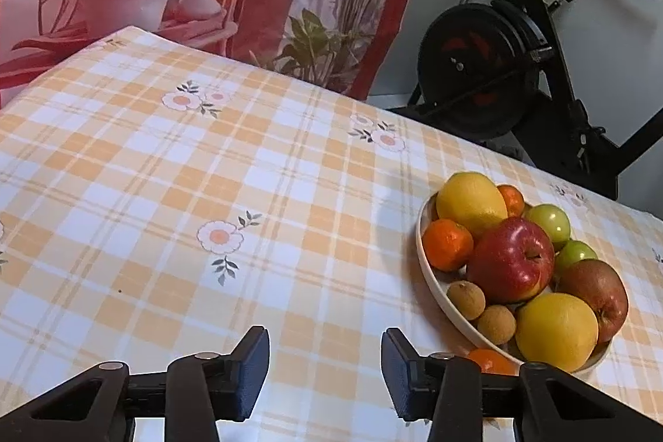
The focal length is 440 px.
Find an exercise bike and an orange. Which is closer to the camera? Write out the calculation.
Exercise bike: pixel (483, 58), depth: about 127.4 cm
Orange: pixel (447, 242), depth: about 30.5 cm
Depths: 30.5 < 127.4
Closer: orange
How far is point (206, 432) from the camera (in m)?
0.069
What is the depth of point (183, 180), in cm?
31.8
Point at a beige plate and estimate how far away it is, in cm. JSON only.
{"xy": [434, 280], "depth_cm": 28.4}
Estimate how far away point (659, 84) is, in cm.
105.4
